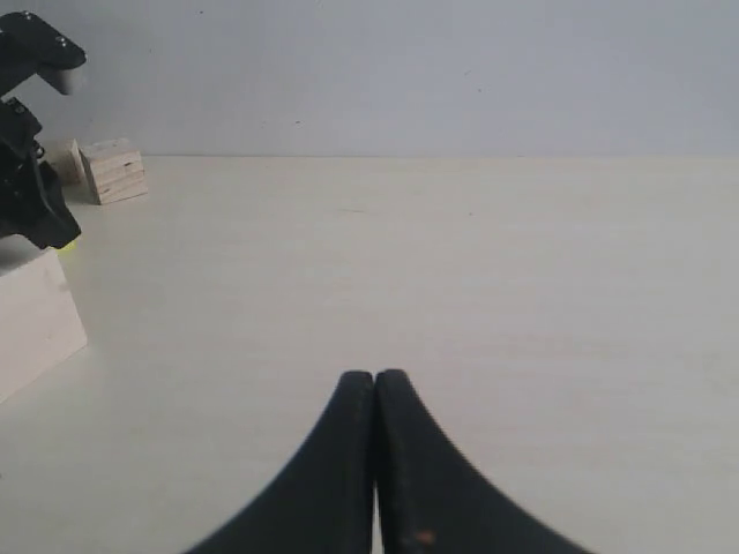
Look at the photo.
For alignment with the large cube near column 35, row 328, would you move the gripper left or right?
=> left
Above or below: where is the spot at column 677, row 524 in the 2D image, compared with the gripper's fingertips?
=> below
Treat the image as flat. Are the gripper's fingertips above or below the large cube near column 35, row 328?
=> below
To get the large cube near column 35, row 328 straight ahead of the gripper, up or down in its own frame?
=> down
